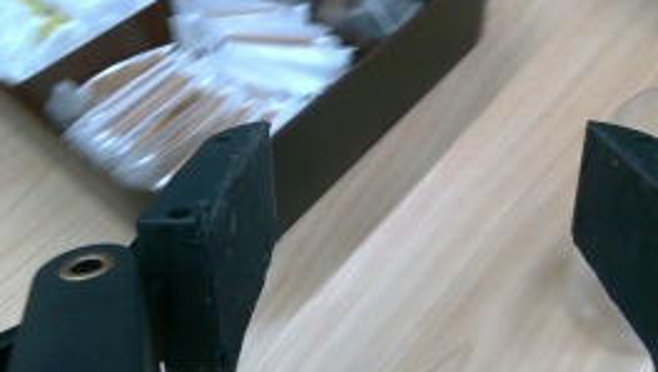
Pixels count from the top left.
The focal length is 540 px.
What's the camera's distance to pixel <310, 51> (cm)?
26.0 cm
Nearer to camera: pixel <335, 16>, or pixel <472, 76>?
Pixel <335, 16>
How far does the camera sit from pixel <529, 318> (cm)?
22.5 cm
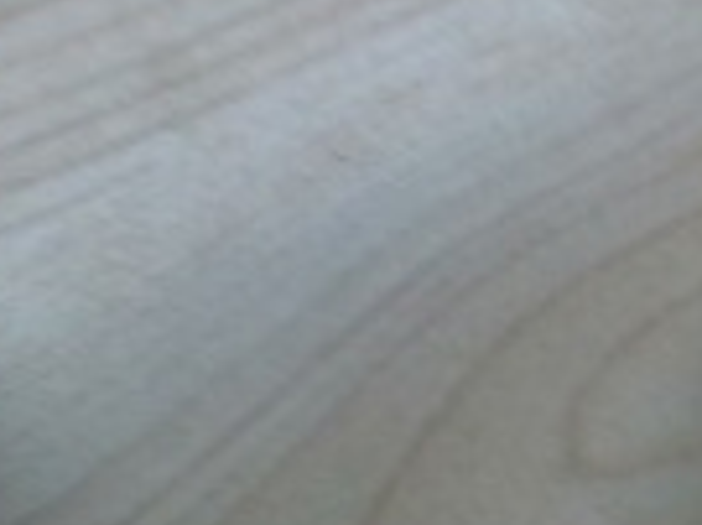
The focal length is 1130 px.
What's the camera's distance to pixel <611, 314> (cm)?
11.2 cm
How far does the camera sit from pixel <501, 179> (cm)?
11.7 cm
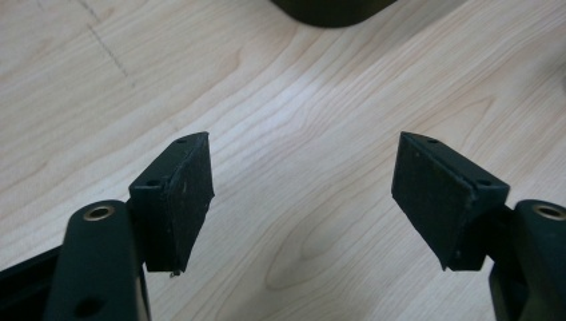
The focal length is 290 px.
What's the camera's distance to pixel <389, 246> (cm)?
14.4 cm
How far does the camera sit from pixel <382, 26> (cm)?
20.8 cm
